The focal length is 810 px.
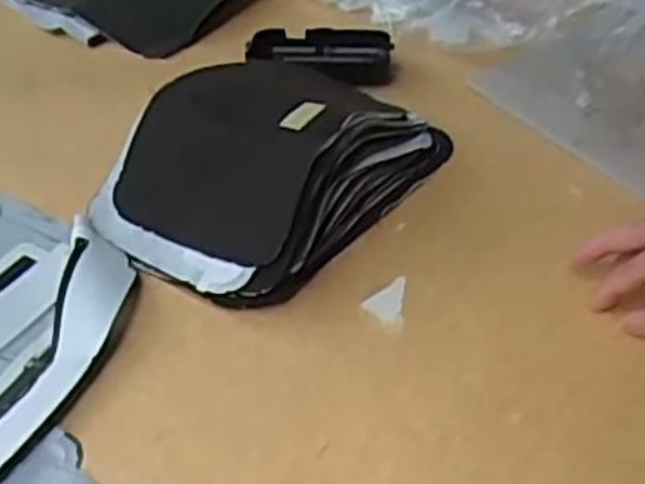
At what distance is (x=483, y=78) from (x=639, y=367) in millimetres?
293

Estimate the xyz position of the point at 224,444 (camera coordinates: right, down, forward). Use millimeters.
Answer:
(-50, 104, 420)

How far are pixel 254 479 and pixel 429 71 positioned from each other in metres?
0.390

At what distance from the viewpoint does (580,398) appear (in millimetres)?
419

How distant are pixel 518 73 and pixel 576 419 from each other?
333 millimetres

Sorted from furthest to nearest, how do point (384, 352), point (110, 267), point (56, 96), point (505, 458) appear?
point (56, 96) → point (110, 267) → point (384, 352) → point (505, 458)

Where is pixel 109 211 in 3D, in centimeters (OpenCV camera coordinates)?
(-12.9, -1.7, 52.7)

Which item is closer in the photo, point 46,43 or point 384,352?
point 384,352

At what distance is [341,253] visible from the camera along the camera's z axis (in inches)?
20.56

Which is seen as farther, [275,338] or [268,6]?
[268,6]

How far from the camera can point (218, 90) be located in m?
0.527

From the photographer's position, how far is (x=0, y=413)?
44.6 centimetres

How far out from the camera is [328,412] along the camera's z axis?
0.428 meters

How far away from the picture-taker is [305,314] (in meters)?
0.483

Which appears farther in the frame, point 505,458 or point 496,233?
point 496,233

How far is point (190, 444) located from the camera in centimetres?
42.1

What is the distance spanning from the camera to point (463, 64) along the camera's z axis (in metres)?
0.677

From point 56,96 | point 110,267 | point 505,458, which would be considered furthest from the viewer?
point 56,96

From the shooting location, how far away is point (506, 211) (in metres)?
0.541

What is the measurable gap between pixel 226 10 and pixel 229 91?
22.5 cm

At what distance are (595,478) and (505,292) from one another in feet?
0.459

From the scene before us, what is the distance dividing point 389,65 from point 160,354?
1.038ft

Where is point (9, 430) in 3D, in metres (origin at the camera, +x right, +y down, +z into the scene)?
(-0.159, 0.098, 0.433)
